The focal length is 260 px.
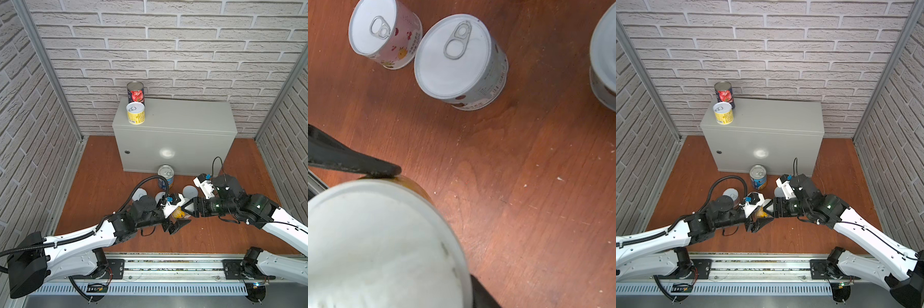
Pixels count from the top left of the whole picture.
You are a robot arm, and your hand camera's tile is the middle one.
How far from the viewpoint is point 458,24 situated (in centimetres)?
25.2

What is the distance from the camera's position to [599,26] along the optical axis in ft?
0.71

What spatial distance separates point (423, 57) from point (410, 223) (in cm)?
21.6

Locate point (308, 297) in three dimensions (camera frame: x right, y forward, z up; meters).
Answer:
(-0.048, 0.073, -0.044)

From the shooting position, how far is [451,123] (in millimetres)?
317

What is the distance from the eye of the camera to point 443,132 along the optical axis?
12.60 inches

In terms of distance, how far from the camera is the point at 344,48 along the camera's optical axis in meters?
0.38

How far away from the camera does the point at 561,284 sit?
278mm

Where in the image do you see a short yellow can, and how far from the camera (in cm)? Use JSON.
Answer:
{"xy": [373, 276], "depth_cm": 7.6}

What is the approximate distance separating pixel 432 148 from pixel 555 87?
0.14 meters

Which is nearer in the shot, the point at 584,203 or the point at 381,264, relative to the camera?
the point at 381,264

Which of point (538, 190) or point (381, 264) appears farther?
point (538, 190)

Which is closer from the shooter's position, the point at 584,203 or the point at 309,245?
the point at 309,245

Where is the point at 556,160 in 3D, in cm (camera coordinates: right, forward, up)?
(7.9, 28.2, -0.5)

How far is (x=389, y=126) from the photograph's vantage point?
34.8 cm

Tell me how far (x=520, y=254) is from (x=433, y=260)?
0.742ft

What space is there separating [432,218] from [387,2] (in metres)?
0.28

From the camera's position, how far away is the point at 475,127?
307mm
